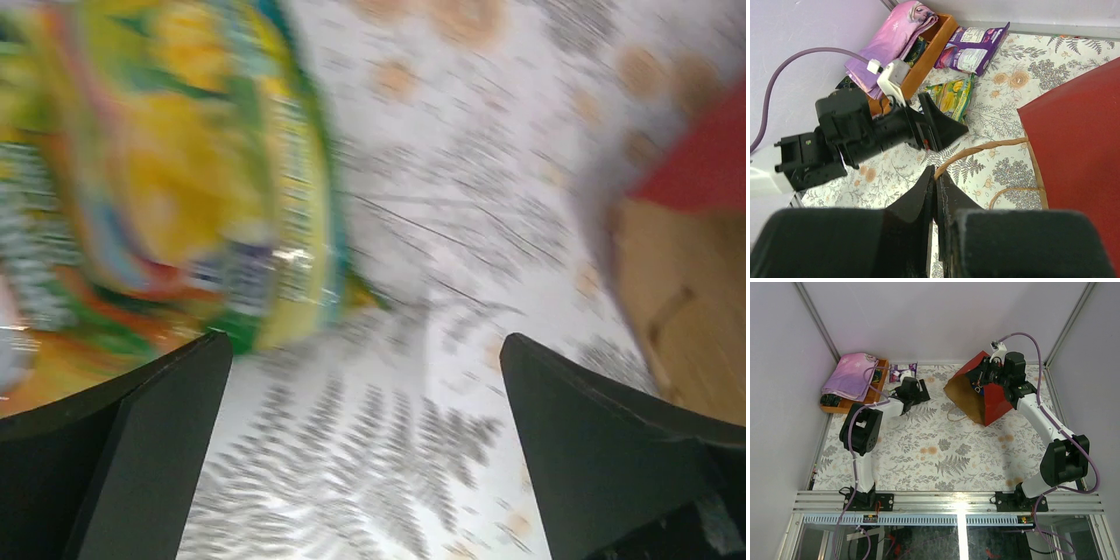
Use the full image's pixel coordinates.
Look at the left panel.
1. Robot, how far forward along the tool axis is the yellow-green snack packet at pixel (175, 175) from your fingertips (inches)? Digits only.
1.3
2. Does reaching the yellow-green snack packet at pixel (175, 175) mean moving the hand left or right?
left
